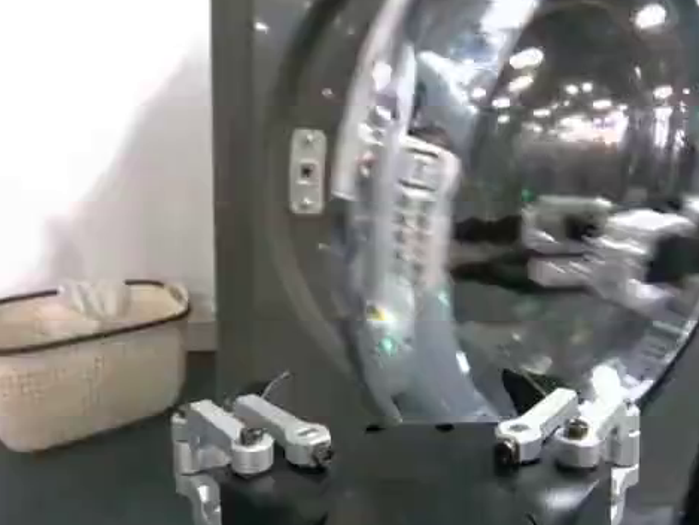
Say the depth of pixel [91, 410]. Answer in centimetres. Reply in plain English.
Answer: 99.5 cm from the camera.
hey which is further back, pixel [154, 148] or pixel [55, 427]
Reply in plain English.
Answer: The farther one is pixel [154, 148].
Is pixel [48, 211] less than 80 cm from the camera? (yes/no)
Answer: No
